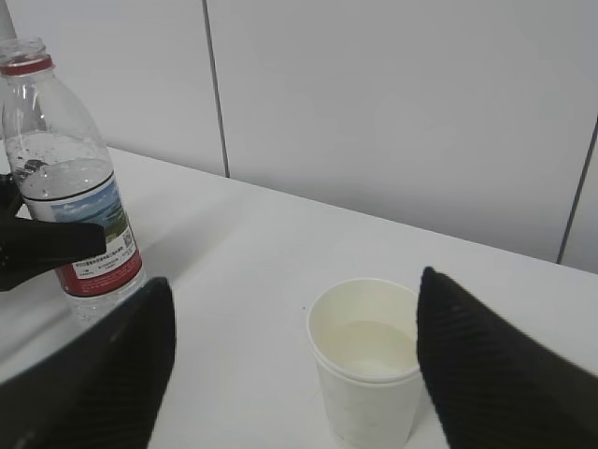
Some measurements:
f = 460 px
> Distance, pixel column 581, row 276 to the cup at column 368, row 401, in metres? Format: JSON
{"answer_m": 0.27}
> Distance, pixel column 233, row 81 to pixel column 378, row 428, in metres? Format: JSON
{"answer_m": 0.42}
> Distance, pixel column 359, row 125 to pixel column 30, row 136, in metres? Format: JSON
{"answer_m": 0.31}
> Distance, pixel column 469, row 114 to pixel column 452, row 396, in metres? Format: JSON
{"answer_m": 0.39}
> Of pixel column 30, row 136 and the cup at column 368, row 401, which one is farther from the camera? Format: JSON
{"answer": "pixel column 30, row 136"}
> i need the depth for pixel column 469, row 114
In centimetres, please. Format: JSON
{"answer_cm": 44}
